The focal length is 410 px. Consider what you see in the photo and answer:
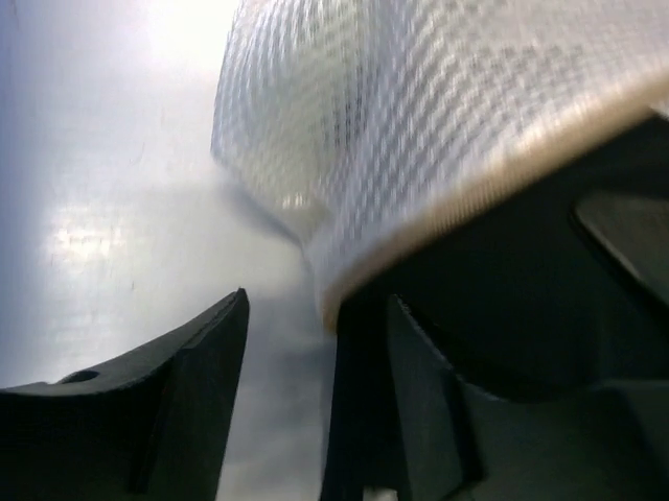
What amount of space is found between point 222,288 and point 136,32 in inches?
4.88

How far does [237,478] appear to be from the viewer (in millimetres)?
187

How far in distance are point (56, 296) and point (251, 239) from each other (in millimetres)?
84

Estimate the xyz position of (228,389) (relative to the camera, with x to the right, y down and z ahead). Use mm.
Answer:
(-31, 41, 122)

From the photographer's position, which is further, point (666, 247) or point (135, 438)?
point (666, 247)

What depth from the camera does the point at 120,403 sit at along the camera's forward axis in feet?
0.20

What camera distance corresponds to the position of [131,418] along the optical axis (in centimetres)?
6.5

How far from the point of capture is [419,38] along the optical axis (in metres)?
0.10

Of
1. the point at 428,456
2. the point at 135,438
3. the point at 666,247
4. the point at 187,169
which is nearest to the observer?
the point at 135,438

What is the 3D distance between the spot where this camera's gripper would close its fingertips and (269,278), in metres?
0.06

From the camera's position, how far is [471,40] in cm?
9.2

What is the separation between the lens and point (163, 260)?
182 mm

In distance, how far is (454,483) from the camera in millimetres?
72

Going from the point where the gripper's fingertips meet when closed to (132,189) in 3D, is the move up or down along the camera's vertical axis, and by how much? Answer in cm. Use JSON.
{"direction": "up", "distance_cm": 4.6}

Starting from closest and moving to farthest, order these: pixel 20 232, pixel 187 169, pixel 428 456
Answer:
pixel 428 456 → pixel 20 232 → pixel 187 169

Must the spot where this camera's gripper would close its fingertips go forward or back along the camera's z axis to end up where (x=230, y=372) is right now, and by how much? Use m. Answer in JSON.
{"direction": "back", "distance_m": 0.025}

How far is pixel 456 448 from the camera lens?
67 mm

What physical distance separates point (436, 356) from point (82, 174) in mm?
163

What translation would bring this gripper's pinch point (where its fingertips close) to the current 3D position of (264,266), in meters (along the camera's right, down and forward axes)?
(-0.027, -0.011, 0.051)

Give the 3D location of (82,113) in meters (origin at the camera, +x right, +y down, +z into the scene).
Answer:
(-0.108, -0.060, 0.173)

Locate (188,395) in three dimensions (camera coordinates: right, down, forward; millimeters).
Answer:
(-32, 31, 90)

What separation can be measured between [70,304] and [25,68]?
0.10 metres

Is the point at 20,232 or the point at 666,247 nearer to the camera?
the point at 666,247

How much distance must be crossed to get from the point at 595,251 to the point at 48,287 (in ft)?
0.67

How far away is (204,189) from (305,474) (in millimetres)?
147

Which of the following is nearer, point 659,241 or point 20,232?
point 659,241

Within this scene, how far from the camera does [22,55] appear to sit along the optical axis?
6.55 inches
